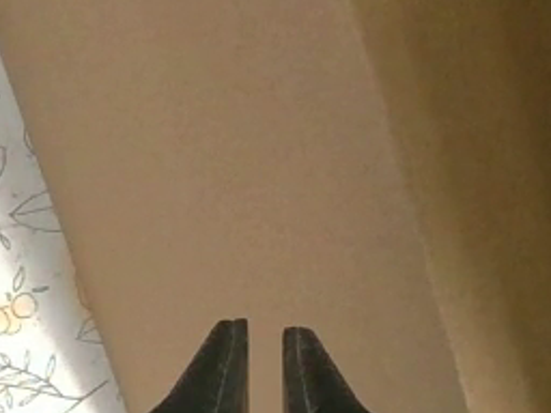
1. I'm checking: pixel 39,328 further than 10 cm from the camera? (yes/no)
Yes.
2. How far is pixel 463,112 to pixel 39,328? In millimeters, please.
191 mm.
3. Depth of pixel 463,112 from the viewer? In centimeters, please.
15.3 cm.
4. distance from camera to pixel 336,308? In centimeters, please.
17.9 cm.
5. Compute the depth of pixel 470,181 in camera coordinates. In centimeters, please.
15.3 cm.
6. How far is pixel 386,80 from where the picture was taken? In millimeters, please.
148 mm.
